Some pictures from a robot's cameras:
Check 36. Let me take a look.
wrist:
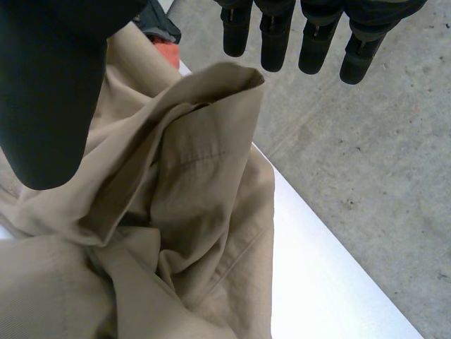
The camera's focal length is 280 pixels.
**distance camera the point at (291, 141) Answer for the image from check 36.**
Somewhere near 26.7 in.

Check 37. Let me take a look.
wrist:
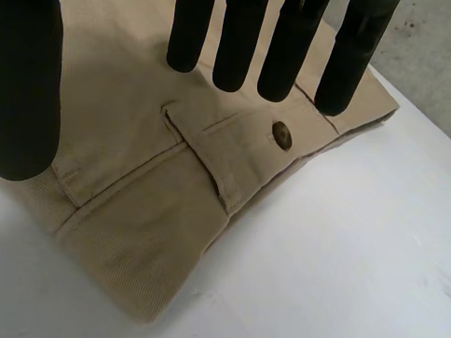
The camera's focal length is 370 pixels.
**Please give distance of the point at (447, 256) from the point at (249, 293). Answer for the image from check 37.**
They're about 8.8 in apart.

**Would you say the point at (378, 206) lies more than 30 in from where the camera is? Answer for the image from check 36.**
No

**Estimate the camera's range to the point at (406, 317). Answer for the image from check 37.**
I'd estimate 10.3 in.

